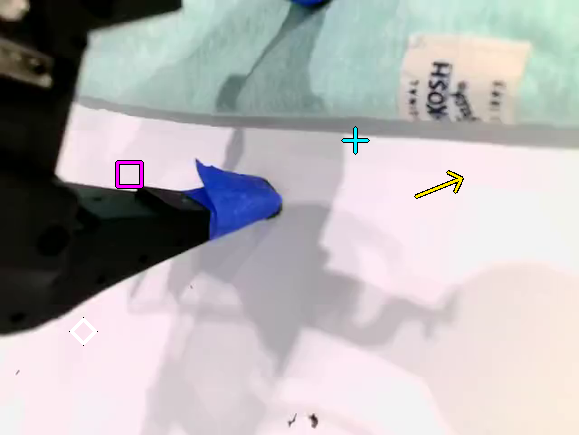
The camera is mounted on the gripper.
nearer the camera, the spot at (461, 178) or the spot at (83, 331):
The spot at (461, 178)
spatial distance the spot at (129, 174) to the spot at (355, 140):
10.9 centimeters
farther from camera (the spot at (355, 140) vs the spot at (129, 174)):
The spot at (129, 174)
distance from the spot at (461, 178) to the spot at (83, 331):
17.0 centimeters
